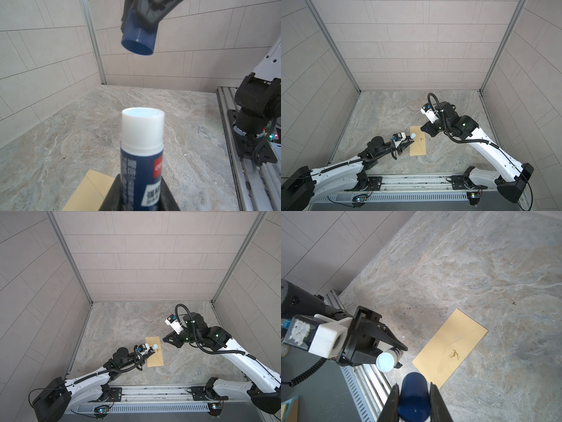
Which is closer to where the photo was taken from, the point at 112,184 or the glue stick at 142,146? The glue stick at 142,146.
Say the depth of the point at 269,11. 45.4 cm.
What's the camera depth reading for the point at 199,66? 61.6 cm.
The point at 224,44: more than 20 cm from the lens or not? Yep.
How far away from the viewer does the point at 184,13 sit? 54.8 cm.
